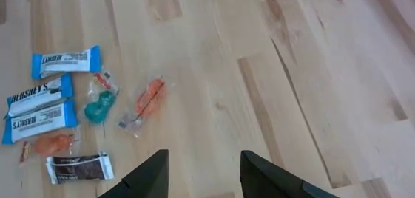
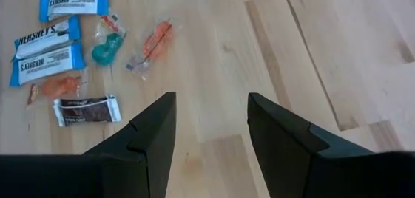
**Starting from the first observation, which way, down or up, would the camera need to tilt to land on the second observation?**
Down.

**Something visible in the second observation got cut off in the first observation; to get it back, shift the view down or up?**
Down.

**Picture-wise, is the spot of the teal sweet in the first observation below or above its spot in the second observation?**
Below.

